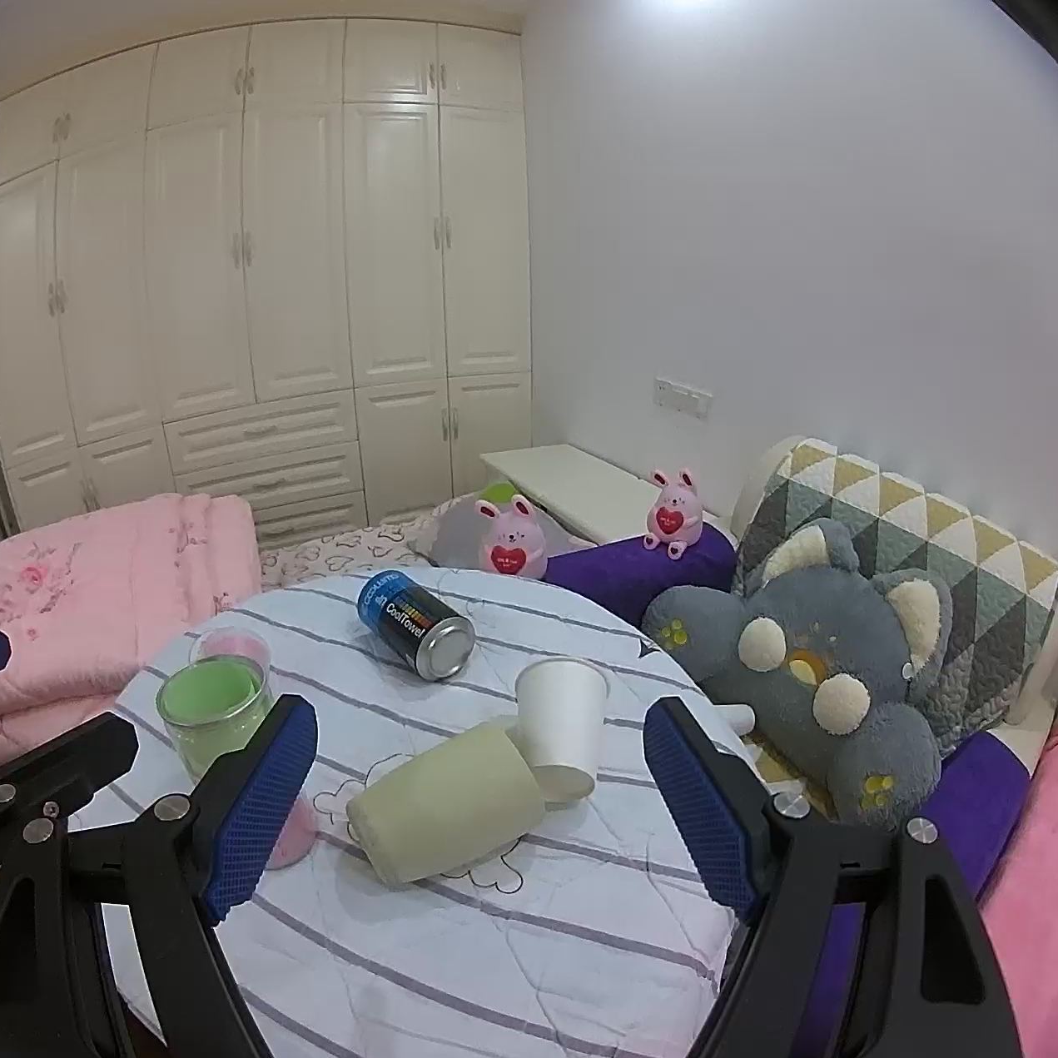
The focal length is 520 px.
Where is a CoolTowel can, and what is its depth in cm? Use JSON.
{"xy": [405, 614], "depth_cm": 44.3}
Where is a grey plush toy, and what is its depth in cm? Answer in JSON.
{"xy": [831, 652], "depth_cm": 64.2}
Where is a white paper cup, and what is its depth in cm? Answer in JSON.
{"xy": [558, 692], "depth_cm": 33.9}
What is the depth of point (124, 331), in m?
1.431
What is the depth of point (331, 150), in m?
1.412
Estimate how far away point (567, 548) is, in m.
1.250
